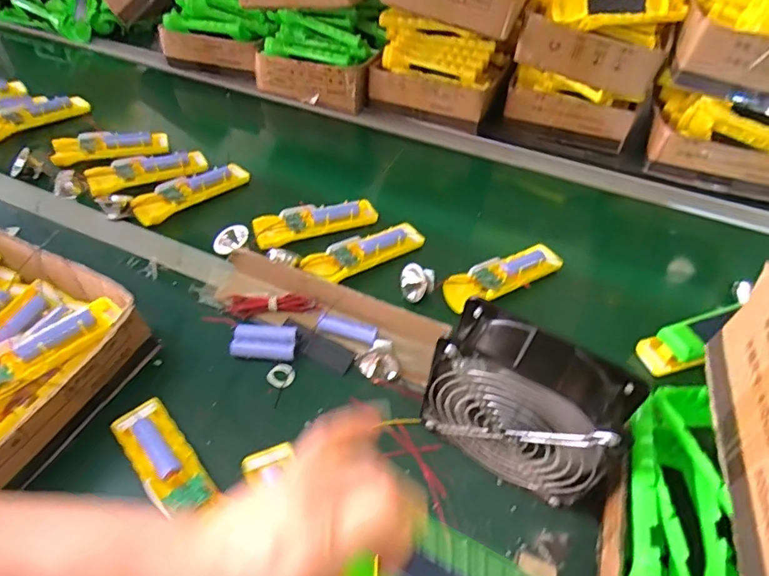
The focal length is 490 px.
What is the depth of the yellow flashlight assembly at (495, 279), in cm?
60.3
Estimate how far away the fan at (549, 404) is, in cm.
40.7
